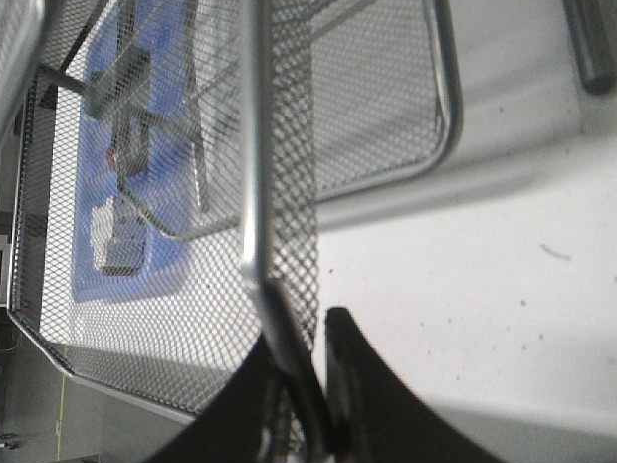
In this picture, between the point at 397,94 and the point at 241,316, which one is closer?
the point at 397,94

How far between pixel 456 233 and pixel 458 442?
14.5 centimetres

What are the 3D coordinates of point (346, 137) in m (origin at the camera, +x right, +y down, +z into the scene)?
(0.020, -0.048, 0.250)

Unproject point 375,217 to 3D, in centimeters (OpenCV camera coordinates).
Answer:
(3.2, -0.7, 23.5)

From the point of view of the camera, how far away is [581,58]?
16.1cm

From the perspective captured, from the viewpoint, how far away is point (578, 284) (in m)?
0.165

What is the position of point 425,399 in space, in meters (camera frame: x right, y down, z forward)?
(0.049, 0.071, 0.210)

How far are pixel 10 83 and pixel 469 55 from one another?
165mm

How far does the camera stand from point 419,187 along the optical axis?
216 millimetres

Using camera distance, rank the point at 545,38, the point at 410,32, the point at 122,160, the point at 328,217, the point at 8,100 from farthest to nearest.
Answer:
the point at 122,160
the point at 328,217
the point at 410,32
the point at 545,38
the point at 8,100

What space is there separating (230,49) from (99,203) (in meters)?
0.141

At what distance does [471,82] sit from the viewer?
19.9 cm

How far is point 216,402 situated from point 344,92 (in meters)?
0.198

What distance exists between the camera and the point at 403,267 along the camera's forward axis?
0.723ft

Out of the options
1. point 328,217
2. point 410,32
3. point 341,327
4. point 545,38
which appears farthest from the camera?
point 328,217

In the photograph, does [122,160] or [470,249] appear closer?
[470,249]

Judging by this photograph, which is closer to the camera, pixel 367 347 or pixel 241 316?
pixel 367 347

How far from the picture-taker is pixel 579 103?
16.7 centimetres

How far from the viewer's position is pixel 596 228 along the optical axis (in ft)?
0.530

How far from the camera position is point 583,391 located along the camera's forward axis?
6.41 inches

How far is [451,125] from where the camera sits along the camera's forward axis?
0.473ft

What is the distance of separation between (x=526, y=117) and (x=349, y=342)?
0.128m

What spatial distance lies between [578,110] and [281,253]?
0.134 m
